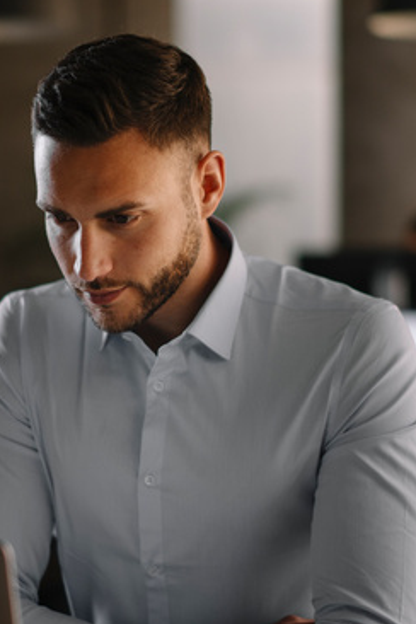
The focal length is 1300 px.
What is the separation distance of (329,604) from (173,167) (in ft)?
1.71

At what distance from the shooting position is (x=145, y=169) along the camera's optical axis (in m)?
1.46

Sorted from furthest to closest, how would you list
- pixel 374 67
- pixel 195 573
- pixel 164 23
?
pixel 164 23 > pixel 374 67 > pixel 195 573

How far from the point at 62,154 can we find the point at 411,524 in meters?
0.56

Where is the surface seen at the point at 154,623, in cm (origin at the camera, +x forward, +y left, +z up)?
(153, 6, -37)

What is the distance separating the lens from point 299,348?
5.09ft

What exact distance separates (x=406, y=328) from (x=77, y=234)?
41 centimetres

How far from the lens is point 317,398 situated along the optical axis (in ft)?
4.97

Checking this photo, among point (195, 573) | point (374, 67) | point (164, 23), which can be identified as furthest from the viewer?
point (164, 23)

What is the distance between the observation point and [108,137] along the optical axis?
1.44 m

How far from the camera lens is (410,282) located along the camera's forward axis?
450cm

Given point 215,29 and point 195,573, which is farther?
point 215,29

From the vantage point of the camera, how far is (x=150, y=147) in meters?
1.47

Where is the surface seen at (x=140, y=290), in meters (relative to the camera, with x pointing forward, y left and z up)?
(1.49, 0.08, 0.02)

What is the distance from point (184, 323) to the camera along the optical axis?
163 cm

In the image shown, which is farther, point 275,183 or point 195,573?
point 275,183

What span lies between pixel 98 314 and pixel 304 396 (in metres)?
0.26

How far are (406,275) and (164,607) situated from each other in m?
3.10

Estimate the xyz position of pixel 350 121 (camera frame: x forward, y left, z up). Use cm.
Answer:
(639, -70, 93)

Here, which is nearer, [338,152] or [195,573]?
[195,573]

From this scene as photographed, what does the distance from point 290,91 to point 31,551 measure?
8.16 metres

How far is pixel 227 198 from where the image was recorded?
346 inches

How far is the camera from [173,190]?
1.50m
